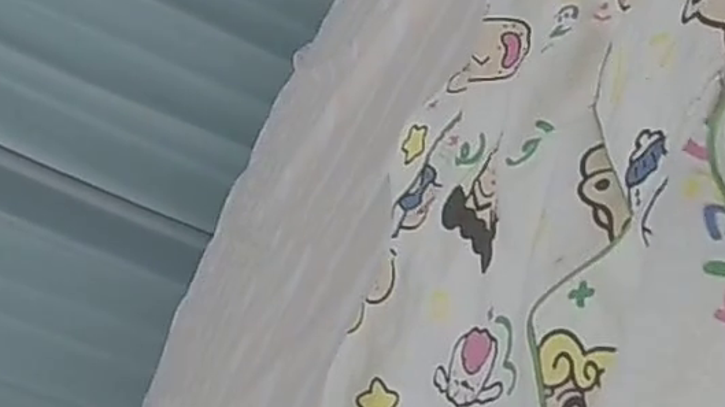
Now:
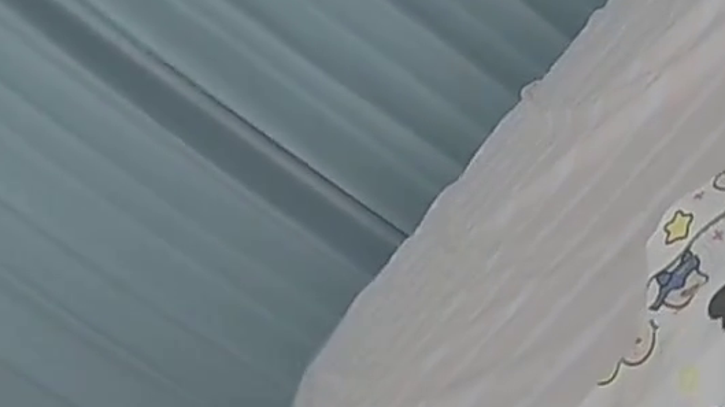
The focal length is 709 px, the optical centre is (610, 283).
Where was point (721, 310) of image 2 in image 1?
[456, 217]
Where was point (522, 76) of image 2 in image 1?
[296, 42]
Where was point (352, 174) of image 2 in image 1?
[150, 188]
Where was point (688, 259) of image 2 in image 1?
[427, 174]
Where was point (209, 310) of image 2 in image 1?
[36, 365]
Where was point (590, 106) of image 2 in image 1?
[352, 52]
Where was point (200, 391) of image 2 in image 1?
out of view
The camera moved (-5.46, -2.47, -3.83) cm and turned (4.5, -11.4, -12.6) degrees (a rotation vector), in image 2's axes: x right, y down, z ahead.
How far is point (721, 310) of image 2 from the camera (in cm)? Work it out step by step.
In image 1: (456, 217)
Lens distortion: small
Without the rotation = (456, 217) rotated by (-4.5, 11.4, 12.6) degrees = (610, 258)
Parallax in x = 610 − 721 = -111 px
Pixels from centre = 610 − 610 = 0 px
Depth = (focal length × move right − pixels from centre × move ahead) ÷ parallax = (709 × (-5.46) − 0 × (-3.83)) ÷ (-111) = (-3871.14 − 0) ÷ (-111) = -3871.14 ÷ (-111) = 34.9 cm
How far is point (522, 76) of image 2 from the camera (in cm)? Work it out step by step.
In image 1: (296, 42)
Lens distortion: too large to triangulate
Estimated depth ≈ 151.3 cm
